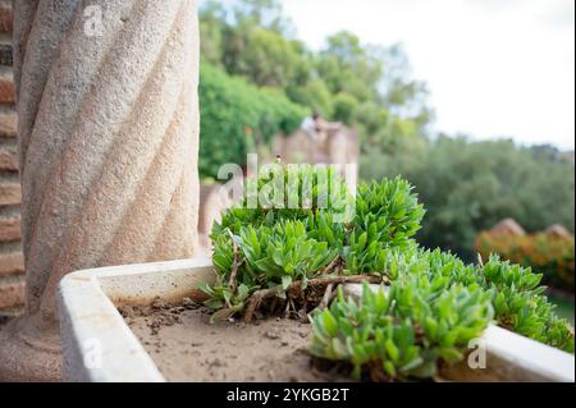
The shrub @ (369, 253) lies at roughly 32.3 in from the camera.
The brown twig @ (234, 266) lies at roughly 32.1 in from the camera.
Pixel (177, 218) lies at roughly 36.7 in from the camera.
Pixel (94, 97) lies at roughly 34.4 in from the camera.
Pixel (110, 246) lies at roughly 35.4 in from the camera.
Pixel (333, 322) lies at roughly 26.0 in from the camera.
